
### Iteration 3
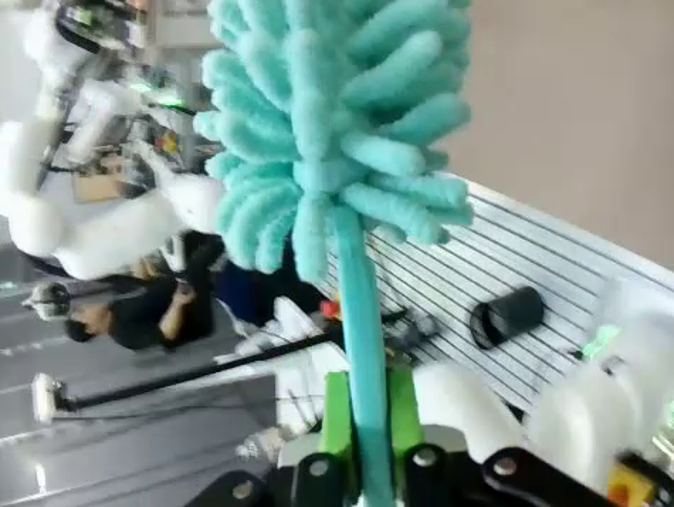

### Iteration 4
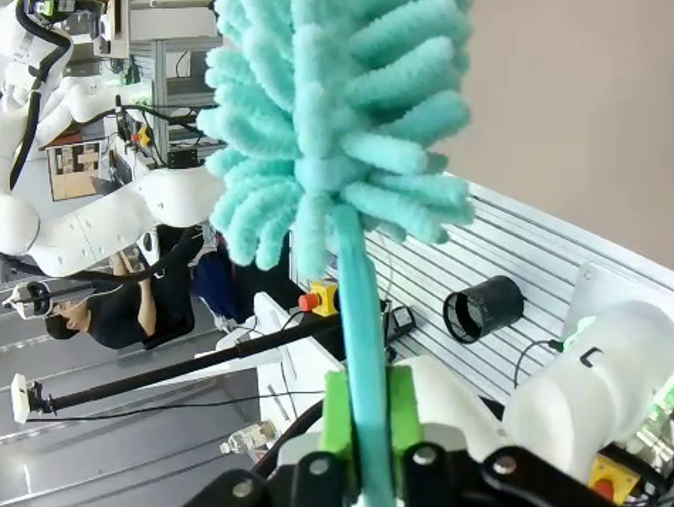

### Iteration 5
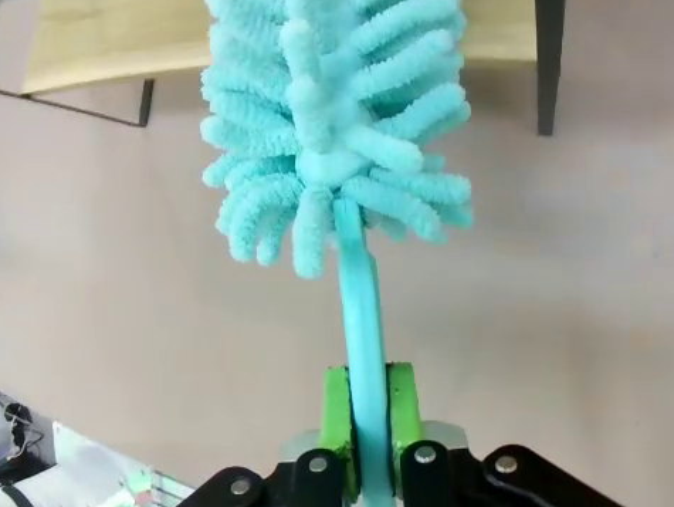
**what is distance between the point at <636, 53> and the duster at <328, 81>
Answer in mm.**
314 mm

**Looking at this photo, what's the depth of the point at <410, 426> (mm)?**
114 mm

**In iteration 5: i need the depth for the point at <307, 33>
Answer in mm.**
110 mm

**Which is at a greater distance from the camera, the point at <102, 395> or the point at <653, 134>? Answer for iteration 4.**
The point at <102, 395>

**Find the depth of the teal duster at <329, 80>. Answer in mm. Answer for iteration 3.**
116 mm

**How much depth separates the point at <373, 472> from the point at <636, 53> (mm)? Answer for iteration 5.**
196 mm

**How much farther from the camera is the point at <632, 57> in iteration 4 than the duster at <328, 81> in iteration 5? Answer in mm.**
273 mm

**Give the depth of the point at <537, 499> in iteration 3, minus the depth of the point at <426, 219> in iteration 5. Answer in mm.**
-35 mm

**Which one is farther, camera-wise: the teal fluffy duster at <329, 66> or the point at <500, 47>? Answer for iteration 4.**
The point at <500, 47>

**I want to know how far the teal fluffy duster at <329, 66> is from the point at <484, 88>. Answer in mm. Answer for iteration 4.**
533 mm

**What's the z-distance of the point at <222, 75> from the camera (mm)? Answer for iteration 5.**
125 mm

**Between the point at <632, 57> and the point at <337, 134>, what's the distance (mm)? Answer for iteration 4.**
408 mm

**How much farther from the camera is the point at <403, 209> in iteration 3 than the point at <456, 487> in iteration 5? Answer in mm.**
27 mm

